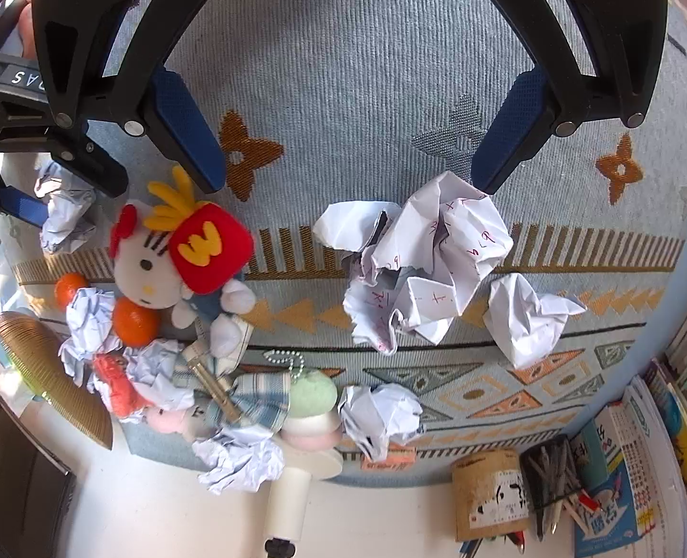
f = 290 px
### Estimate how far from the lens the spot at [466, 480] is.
276 mm

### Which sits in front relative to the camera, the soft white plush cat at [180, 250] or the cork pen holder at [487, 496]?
The soft white plush cat

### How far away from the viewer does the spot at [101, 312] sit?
155 mm

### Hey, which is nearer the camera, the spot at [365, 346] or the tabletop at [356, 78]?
The tabletop at [356, 78]

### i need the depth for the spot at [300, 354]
196 mm

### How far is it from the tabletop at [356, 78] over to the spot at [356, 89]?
5 mm

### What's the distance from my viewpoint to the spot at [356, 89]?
101 mm

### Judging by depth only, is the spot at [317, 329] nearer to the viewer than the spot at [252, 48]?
Nope

